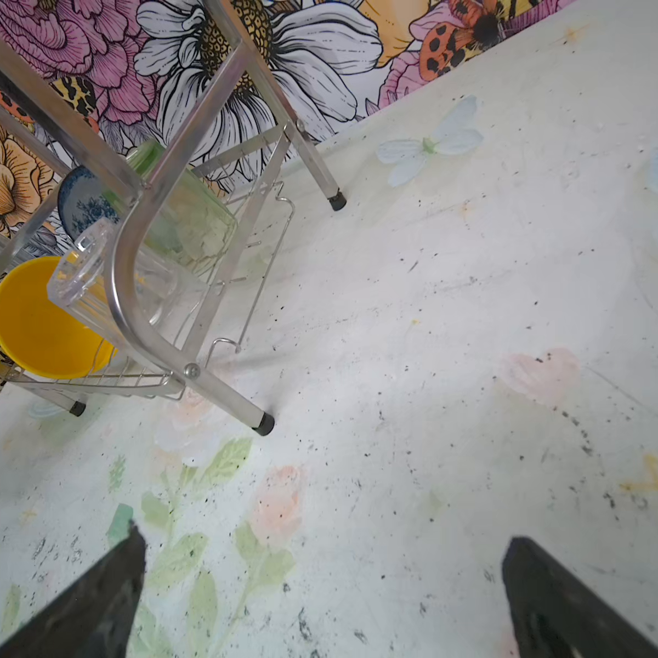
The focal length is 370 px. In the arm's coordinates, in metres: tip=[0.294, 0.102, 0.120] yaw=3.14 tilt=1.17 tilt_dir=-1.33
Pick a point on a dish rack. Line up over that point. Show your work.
Dish rack: pixel (171, 371)
Spot straight below the gripper: (444, 595)
Gap right in the picture: about -0.117 m
Gap up in the picture: about 0.107 m
Picture right, in the arm's axes = (cos(yaw), sin(yaw)) = (cos(3.14), sin(3.14)) = (-1.000, 0.002)
Picture up, in the arm's axes = (-sin(yaw), cos(yaw)) = (-0.002, -1.000)
Move = gap right * picture right + gap up * picture up = -0.117 * (-1.000, 0.002) + 0.107 * (-0.002, -1.000) = (0.117, -0.107) m
Target = tip + move = (0.294, 0.102) + (0.117, -0.107) = (0.411, -0.005) m
Length of the move = sqrt(0.117^2 + (-0.107)^2) = 0.159 m
Lined up to begin with (within 0.02 m)? 0.159 >= 0.02, so no
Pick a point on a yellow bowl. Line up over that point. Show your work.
Yellow bowl: pixel (44, 339)
Spot straight below the gripper: (444, 595)
Gap right in the picture: about -0.308 m
Gap up in the picture: about 0.202 m
Picture right, in the arm's axes = (cos(yaw), sin(yaw)) = (cos(3.14), sin(3.14)) = (-1.000, 0.002)
Picture up, in the arm's axes = (-sin(yaw), cos(yaw)) = (-0.002, -1.000)
Move = gap right * picture right + gap up * picture up = -0.308 * (-1.000, 0.002) + 0.202 * (-0.002, -1.000) = (0.308, -0.203) m
Target = tip + move = (0.294, 0.102) + (0.308, -0.203) = (0.602, -0.101) m
Length of the move = sqrt(0.308^2 + (-0.203)^2) = 0.369 m
Lined up to begin with (within 0.02 m)? 0.369 >= 0.02, so no
